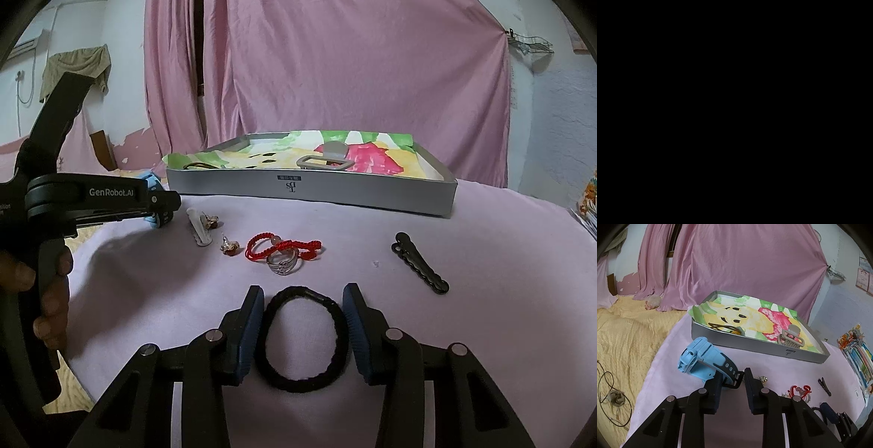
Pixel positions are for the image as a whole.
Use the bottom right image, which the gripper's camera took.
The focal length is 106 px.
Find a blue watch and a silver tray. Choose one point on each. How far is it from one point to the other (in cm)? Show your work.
Blue watch: at (704, 360), depth ≈ 10.0 cm
Silver tray: at (752, 348), depth ≈ 18.2 cm
Difference in the image plane ≈ 6.2 cm
Depth difference = 18.2 - 10.0 = 8.2 cm
Total distance = sqrt(difference in the image plane^2 + depth difference^2) = sqrt(6.2^2 + 8.2^2) = 10.3 cm
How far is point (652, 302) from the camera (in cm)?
78.1
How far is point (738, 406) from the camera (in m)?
0.114
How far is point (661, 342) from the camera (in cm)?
45.2
